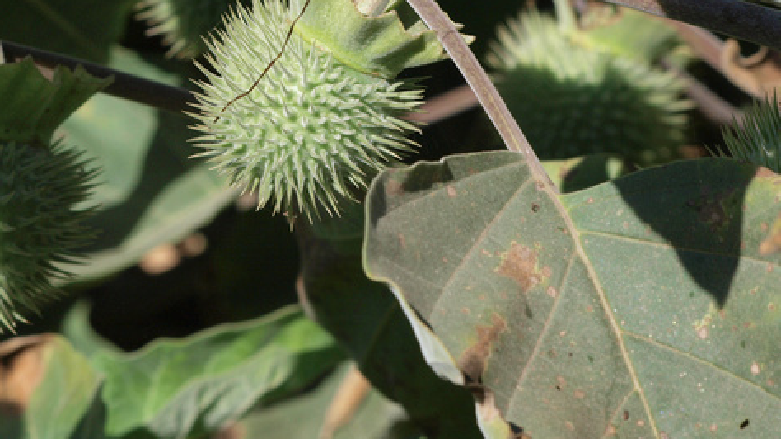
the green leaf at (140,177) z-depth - 33.6 centimetres
